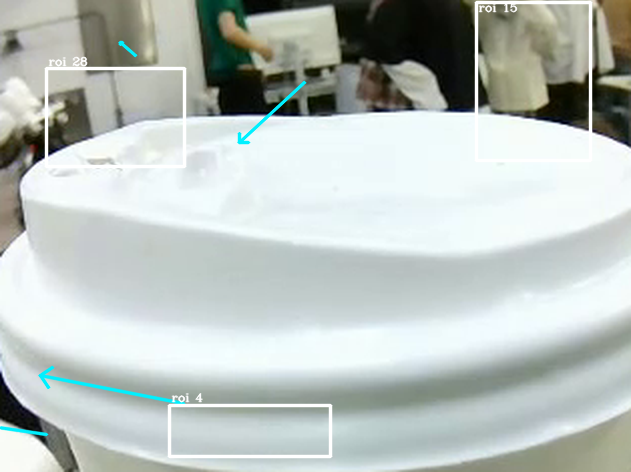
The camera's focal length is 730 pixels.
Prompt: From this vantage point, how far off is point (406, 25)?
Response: approx. 289 centimeters

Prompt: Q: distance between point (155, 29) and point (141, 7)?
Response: approx. 23 centimeters

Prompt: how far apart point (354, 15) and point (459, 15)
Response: approx. 359 centimeters

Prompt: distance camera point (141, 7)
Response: approx. 590 centimeters

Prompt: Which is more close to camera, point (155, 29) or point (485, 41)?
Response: point (485, 41)

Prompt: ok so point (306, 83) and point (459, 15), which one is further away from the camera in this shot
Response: point (306, 83)

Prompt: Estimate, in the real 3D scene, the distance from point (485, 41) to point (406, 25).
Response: approx. 55 centimeters

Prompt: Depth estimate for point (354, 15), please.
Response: approx. 637 centimeters

